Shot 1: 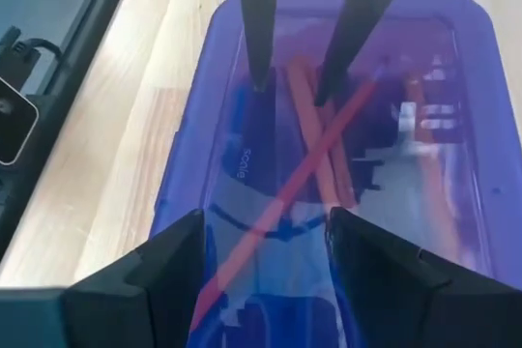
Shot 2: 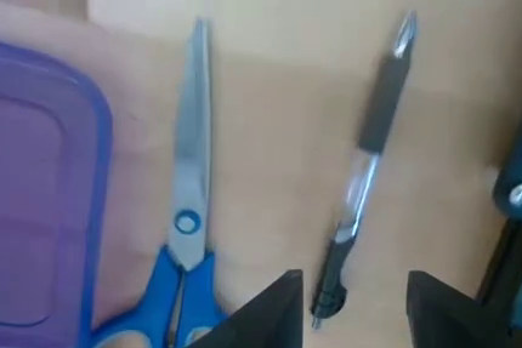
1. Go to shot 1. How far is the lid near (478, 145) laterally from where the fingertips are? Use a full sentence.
The left/right gap between the gripper fingers and the lid near (478, 145) measures 113 millimeters to the right.
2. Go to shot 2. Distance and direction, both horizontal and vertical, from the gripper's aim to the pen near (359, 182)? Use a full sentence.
To aim the arm at the pen near (359, 182), jog it 6 millimeters to the right and 11 millimeters up.
